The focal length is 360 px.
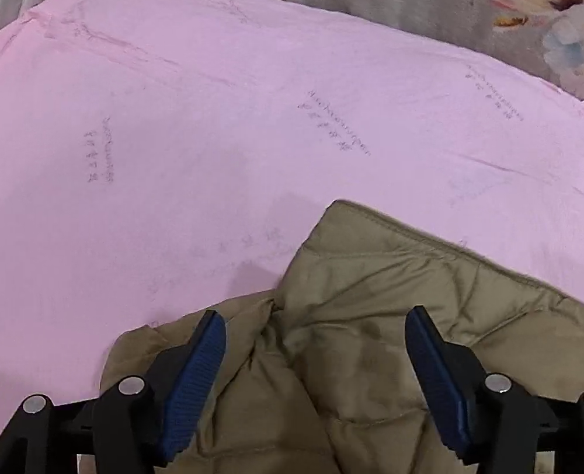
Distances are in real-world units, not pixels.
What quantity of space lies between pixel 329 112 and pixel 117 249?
24.0 cm

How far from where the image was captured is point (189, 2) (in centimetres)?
40.0

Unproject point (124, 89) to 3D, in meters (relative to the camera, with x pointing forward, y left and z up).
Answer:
(0.321, 0.174, 0.148)

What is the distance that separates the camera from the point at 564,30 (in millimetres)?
364

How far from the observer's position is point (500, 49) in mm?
443

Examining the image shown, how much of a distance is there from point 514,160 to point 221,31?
1.212 ft

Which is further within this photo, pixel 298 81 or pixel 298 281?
pixel 298 81

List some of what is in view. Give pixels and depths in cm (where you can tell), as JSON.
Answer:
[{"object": "olive quilted puffer jacket", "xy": [404, 303]}, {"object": "pink sheet", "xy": [197, 144], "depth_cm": 29.5}]

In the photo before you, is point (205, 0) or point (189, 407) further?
point (205, 0)

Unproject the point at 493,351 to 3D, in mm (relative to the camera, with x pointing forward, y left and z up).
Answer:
(150, -96, -57)

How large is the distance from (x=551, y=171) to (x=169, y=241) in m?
0.389

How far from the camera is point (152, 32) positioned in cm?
35.1

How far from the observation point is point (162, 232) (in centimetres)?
23.9

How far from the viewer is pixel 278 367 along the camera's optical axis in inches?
5.96

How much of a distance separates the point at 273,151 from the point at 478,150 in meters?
0.212

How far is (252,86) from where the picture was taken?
0.352 meters

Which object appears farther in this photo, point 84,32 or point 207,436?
point 84,32

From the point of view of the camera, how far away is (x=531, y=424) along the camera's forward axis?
0.181 feet
